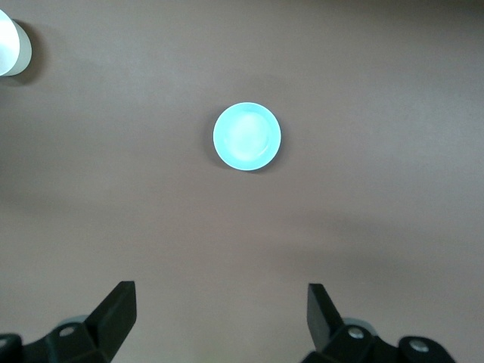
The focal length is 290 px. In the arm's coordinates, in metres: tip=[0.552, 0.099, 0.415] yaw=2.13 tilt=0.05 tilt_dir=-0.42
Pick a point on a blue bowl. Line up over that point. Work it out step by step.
Blue bowl: at (247, 136)
Going straight down, the gripper lands at: (244, 183)
Error right in the image ≈ 0.007 m
Error up in the image ≈ 0.091 m
Image right, in the arm's axes = (cos(yaw), sin(yaw)) = (cos(2.13), sin(2.13)) = (-0.531, 0.848)
Image up, in the arm's axes = (-sin(yaw), cos(yaw)) = (-0.848, -0.531)
Move = error right * image right + error up * image up = 0.007 * (-0.531, 0.848) + 0.091 * (-0.848, -0.531) = (-0.081, -0.042) m
New position = tip + move = (0.552, 0.099) + (-0.081, -0.042) = (0.471, 0.057) m
Length of the move = sqrt((-0.081)^2 + (-0.042)^2) = 0.091 m
Lined up before the move (within 0.02 m)? 0.091 >= 0.02, so no
